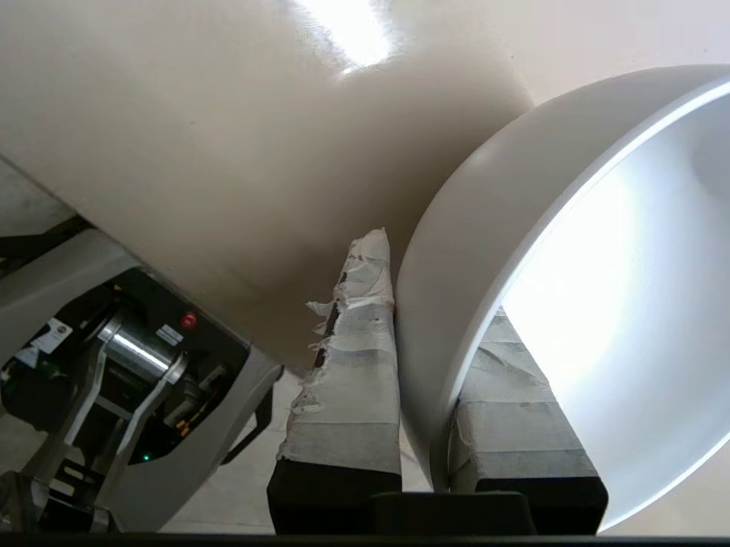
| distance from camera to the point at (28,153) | 12.5 cm. |
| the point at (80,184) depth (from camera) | 13.2 cm. |
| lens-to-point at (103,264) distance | 77.2 cm. |
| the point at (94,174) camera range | 13.3 cm. |
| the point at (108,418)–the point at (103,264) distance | 26.1 cm. |
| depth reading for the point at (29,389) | 93.4 cm. |
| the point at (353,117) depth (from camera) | 15.3 cm. |
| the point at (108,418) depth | 81.8 cm. |
